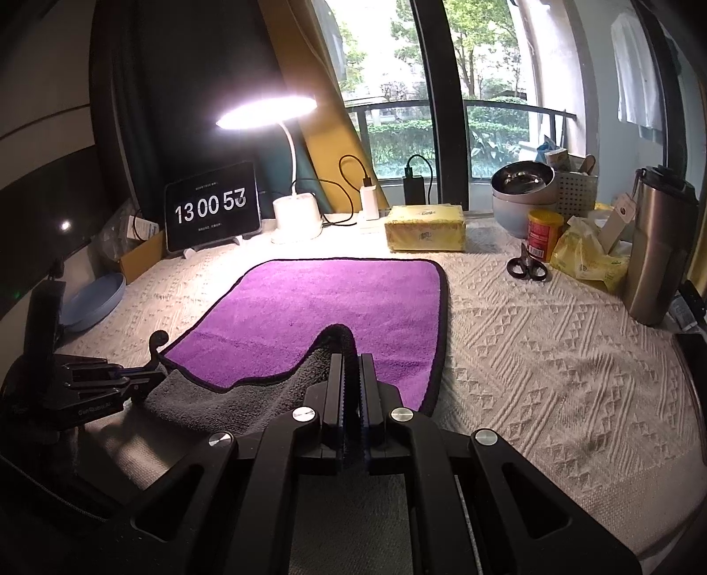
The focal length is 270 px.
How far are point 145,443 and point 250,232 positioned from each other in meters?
0.482

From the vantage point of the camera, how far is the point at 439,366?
8.24 inches

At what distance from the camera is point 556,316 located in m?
0.226

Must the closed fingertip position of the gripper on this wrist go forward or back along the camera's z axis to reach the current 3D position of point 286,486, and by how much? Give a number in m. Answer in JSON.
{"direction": "back", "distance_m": 0.080}

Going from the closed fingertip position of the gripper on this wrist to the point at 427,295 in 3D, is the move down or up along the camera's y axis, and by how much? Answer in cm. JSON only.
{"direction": "up", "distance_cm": 3.0}

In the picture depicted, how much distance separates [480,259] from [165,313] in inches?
18.93

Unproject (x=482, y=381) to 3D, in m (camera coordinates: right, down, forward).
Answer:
(0.106, 0.074, 0.192)

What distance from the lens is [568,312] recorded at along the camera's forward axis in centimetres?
22.7

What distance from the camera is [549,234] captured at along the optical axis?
29.6 centimetres

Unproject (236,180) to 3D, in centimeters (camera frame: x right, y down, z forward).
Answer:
(-26.5, -25.1, 55.6)

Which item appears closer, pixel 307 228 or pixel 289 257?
pixel 289 257

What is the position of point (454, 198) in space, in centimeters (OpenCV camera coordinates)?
(24.8, -21.6, 59.3)

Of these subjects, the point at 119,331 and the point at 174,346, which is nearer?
the point at 174,346

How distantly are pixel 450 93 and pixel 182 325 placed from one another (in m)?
0.687

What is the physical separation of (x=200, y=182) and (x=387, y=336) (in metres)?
0.578

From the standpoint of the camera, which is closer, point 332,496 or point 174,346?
point 332,496

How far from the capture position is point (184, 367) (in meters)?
0.246

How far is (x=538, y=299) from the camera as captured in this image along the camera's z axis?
0.256m

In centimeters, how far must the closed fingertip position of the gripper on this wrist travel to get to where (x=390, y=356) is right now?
10.9

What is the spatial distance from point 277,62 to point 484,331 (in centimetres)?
57.9

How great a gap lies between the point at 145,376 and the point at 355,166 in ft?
1.603

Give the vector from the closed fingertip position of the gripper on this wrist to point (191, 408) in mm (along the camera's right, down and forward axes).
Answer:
(-130, 60, 50)

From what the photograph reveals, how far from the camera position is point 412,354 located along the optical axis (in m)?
0.227

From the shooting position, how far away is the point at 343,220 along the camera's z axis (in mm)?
560

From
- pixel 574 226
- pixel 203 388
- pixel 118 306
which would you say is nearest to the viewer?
pixel 203 388

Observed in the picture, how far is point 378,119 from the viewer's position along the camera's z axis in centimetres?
192.0

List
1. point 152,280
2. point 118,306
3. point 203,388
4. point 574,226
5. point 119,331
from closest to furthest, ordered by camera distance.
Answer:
point 203,388 → point 574,226 → point 119,331 → point 118,306 → point 152,280
